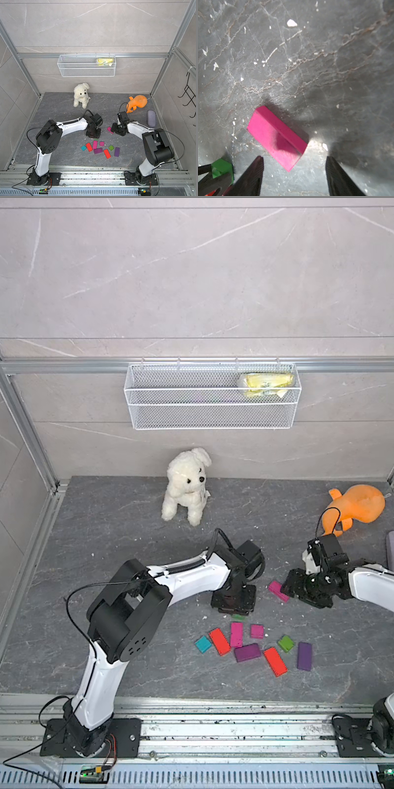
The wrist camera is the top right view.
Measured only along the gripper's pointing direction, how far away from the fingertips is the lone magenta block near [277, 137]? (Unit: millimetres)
12 millimetres
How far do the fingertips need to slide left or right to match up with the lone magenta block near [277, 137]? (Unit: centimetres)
Left 1.8 centimetres
